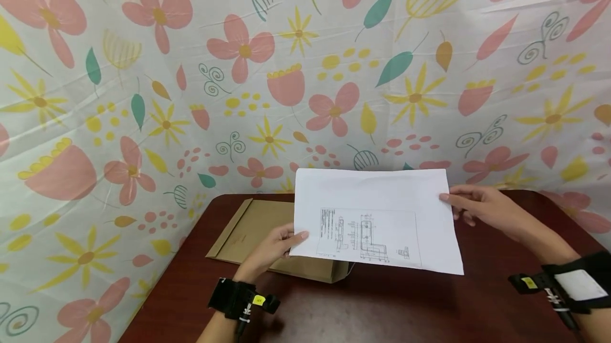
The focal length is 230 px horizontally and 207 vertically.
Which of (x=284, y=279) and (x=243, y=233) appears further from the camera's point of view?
(x=243, y=233)

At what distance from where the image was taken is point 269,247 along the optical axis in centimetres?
42.5

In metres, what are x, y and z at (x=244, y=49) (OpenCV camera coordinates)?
(-0.114, -0.292, 0.487)

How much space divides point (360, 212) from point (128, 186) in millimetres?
476

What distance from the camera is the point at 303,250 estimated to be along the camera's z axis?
44.4 cm

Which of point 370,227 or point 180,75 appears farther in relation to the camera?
point 180,75

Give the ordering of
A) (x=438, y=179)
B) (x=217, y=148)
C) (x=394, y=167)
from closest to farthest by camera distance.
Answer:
1. (x=438, y=179)
2. (x=394, y=167)
3. (x=217, y=148)

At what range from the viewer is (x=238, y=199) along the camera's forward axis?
84.4 cm

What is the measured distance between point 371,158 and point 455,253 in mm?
327

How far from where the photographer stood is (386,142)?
1.874 feet

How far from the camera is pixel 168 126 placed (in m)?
0.602

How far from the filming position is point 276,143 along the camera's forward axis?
627mm

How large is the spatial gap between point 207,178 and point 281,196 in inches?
10.37

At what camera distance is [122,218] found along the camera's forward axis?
440 millimetres

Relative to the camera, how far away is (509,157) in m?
0.558

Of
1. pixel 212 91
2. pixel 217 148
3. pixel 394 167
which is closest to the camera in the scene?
pixel 212 91

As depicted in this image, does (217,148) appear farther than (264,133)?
Yes

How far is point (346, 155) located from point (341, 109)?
15.4 cm

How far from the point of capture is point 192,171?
0.711 m

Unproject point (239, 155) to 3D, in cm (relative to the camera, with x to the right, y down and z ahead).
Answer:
(-17.8, -5.5, 69.1)

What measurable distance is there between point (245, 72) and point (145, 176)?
34.7 centimetres

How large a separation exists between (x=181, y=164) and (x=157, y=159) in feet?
0.321

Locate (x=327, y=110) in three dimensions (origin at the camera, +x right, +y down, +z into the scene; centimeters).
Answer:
(7.4, -16.2, 54.6)
